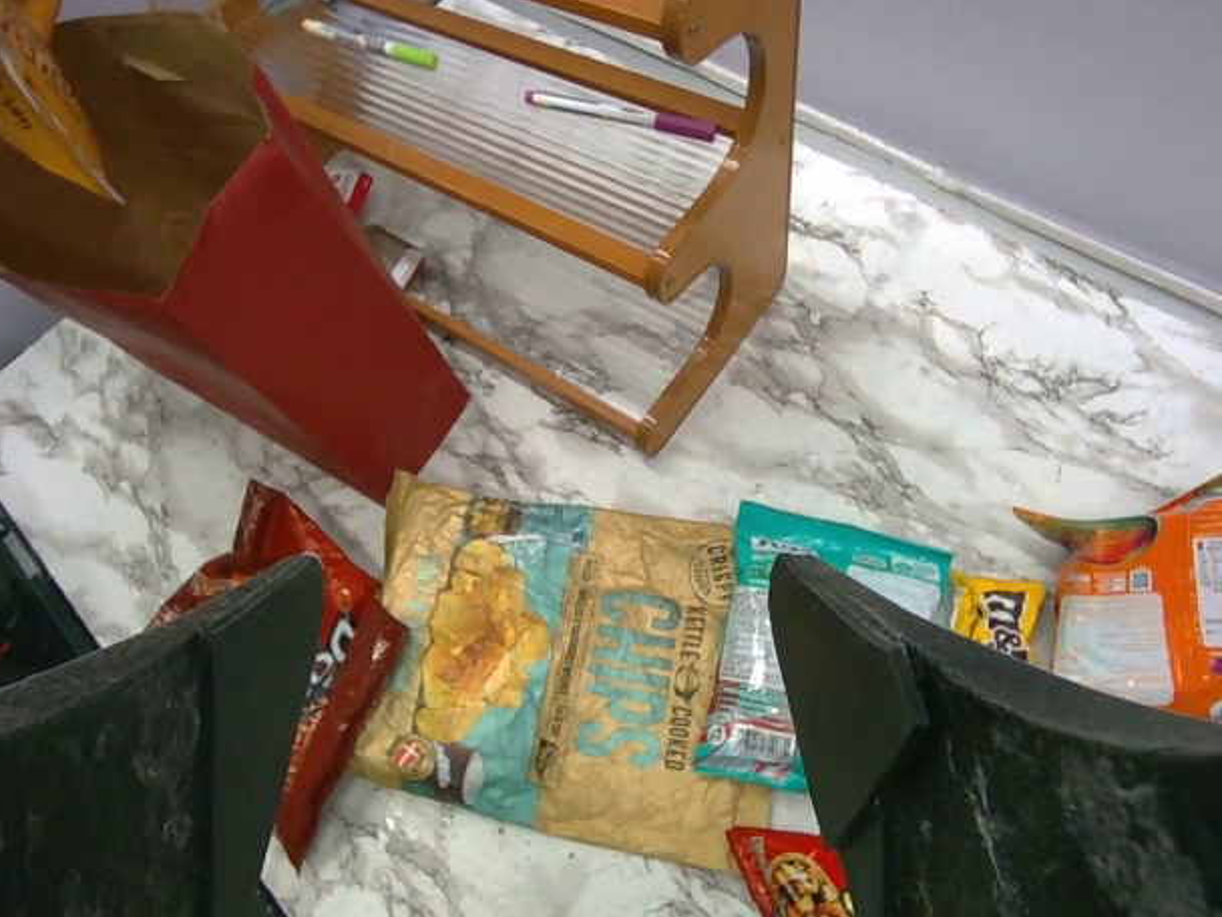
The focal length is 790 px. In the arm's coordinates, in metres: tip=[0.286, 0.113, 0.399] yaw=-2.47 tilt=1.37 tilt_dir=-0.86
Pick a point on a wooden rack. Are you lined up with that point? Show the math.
Wooden rack: at (732, 230)
Spot straight below the gripper: (684, 786)
Gap right in the picture: about 0.061 m
Gap up in the picture: about 0.309 m
Picture right, in the arm's axes = (cos(yaw), sin(yaw)) = (cos(-2.47), sin(-2.47)) = (-0.783, -0.622)
Picture up, in the arm's axes = (-sin(yaw), cos(yaw)) = (0.622, -0.783)
Move = gap right * picture right + gap up * picture up = 0.061 * (-0.783, -0.622) + 0.309 * (0.622, -0.783) = (0.144, -0.280) m
New position = tip + move = (0.286, 0.113) + (0.144, -0.280) = (0.430, -0.167) m
Distance to move = sqrt(0.144^2 + (-0.280)^2) = 0.315 m
Lined up (within 0.02 m)? 0.315 >= 0.02, so no
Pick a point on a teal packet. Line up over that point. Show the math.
Teal packet: at (750, 747)
Spot straight below the gripper: (684, 786)
Gap right in the picture: about 0.041 m
Gap up in the picture: about 0.017 m
Picture right, in the arm's axes = (cos(yaw), sin(yaw)) = (cos(-2.47), sin(-2.47)) = (-0.783, -0.622)
Picture up, in the arm's axes = (-sin(yaw), cos(yaw)) = (0.622, -0.783)
Move = gap right * picture right + gap up * picture up = 0.041 * (-0.783, -0.622) + 0.017 * (0.622, -0.783) = (-0.022, -0.039) m
New position = tip + move = (0.286, 0.113) + (-0.022, -0.039) = (0.264, 0.074) m
Distance to move = sqrt((-0.022)^2 + (-0.039)^2) = 0.045 m
Lined up already (within 0.02 m)? 0.045 >= 0.02, so no
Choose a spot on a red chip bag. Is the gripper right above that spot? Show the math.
Red chip bag: at (362, 638)
Spot straight below the gripper: (684, 786)
Gap right in the picture: about -0.195 m
Gap up in the picture: about 0.089 m
Picture right, in the arm's axes = (cos(yaw), sin(yaw)) = (cos(-2.47), sin(-2.47)) = (-0.783, -0.622)
Picture up, in the arm's axes = (-sin(yaw), cos(yaw)) = (0.622, -0.783)
Move = gap right * picture right + gap up * picture up = -0.195 * (-0.783, -0.622) + 0.089 * (0.622, -0.783) = (0.208, 0.052) m
New position = tip + move = (0.286, 0.113) + (0.208, 0.052) = (0.494, 0.165) m
Distance to move = sqrt(0.208^2 + 0.052^2) = 0.214 m
Lined up (within 0.02 m)? 0.214 >= 0.02, so no
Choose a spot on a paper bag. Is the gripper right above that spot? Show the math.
Paper bag: at (232, 274)
Spot straight below the gripper: (684, 786)
Gap right in the picture: about -0.204 m
Gap up in the picture: about 0.232 m
Picture right, in the arm's axes = (cos(yaw), sin(yaw)) = (cos(-2.47), sin(-2.47)) = (-0.783, -0.622)
Picture up, in the arm's axes = (-sin(yaw), cos(yaw)) = (0.622, -0.783)
Move = gap right * picture right + gap up * picture up = -0.204 * (-0.783, -0.622) + 0.232 * (0.622, -0.783) = (0.304, -0.055) m
New position = tip + move = (0.286, 0.113) + (0.304, -0.055) = (0.590, 0.058) m
Distance to move = sqrt(0.304^2 + (-0.055)^2) = 0.309 m
Lined up (within 0.02 m)? 0.309 >= 0.02, so no
